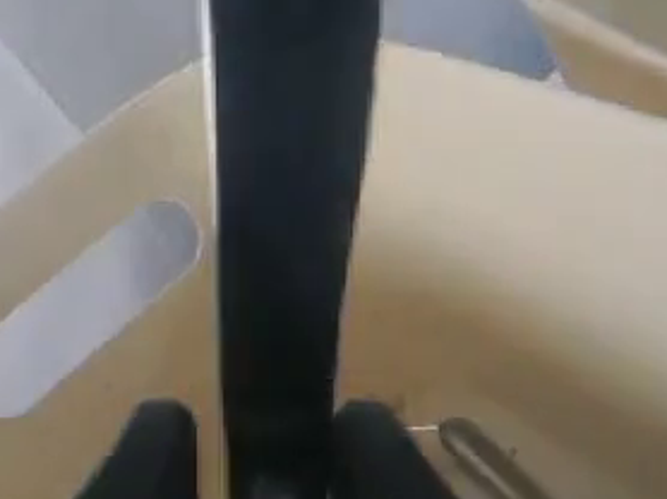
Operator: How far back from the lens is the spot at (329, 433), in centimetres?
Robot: Estimated at 11.0cm.
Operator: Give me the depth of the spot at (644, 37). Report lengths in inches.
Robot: Estimated at 13.9in.
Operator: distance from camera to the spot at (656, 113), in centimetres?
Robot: That's 24.4cm.
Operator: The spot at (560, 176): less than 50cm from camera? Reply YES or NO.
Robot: YES
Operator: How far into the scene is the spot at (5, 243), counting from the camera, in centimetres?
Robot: Somewhere near 31.5cm.
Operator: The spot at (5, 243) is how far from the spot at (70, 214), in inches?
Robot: 0.8in or so.
